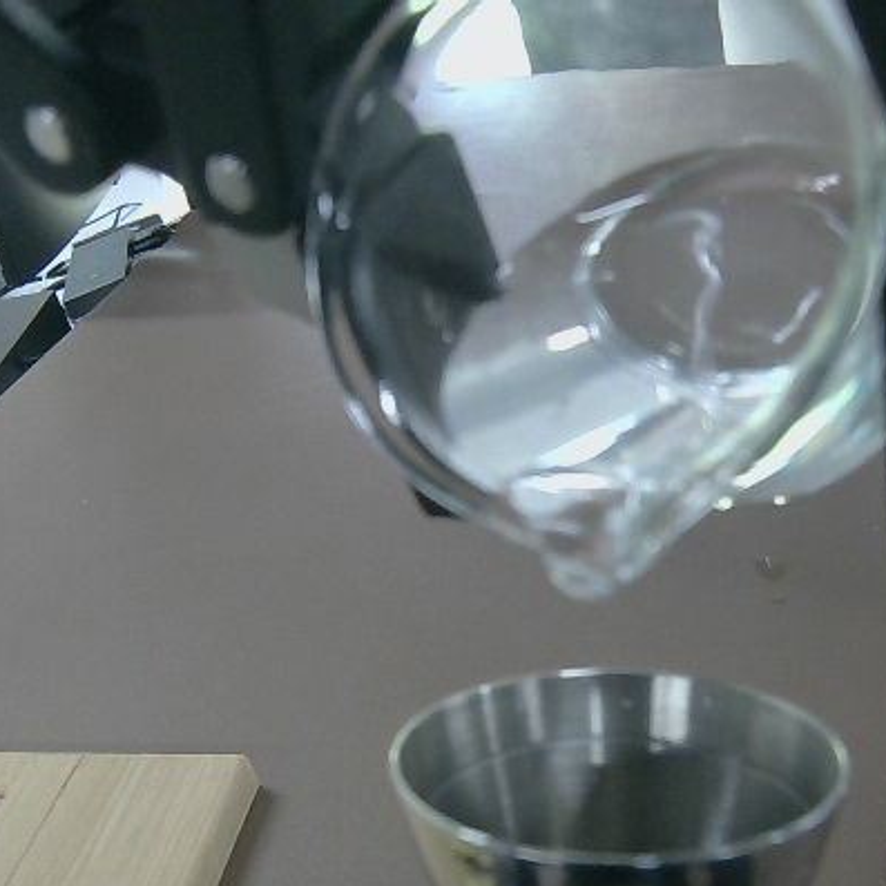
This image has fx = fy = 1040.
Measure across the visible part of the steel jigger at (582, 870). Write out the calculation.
Real size ≈ 3.7 cm
Edges: (431, 870), (817, 870)
Size in pixels = 817 - 431 = 386 px
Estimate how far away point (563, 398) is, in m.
0.112
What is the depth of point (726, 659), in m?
0.388
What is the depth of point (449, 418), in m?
0.113
